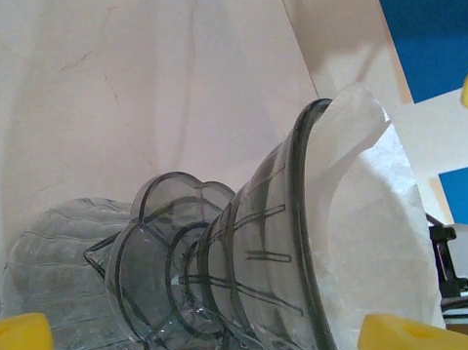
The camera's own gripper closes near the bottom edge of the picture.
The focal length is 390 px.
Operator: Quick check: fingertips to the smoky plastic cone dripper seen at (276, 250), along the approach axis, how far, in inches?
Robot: 0.4 inches
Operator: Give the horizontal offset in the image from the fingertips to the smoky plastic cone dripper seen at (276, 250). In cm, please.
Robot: Right: 1.7 centimeters
